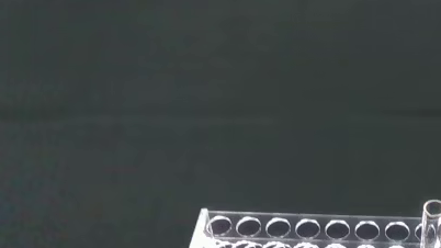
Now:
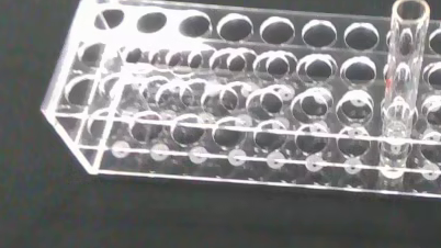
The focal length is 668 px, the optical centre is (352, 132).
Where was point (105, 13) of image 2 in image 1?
[216, 222]
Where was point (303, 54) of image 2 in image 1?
[356, 245]
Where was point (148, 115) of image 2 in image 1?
out of view
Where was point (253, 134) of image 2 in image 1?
out of view
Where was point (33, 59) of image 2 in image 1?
out of view
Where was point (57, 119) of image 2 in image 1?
out of view
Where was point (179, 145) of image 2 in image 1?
out of view
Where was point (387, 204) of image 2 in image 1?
out of view
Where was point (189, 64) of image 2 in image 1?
out of view
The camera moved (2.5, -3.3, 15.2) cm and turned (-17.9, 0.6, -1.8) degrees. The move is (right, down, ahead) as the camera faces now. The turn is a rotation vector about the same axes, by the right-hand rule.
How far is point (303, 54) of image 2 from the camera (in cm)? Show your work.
Match in image 1: (356, 245)
Lens distortion: small
With the camera's turn undone = (356, 245) rotated by (17.9, -0.6, 1.8) degrees = (349, 35)
Shift in x = 349 − 303 = 46 px
Pixels from centre = 349 − 352 = -3 px
Depth = (focal length × move right − pixels from centre × move ahead) / shift = (668 × 2.5 − (-3) × 15.2) / 46 = (1670 − (-45.6)) / 46 = 1715.6 / 46 = 37.3 cm
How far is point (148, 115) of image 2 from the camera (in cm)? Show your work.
Match in image 1: out of view, so can't triangulate
Depth ≈ 37.5 cm
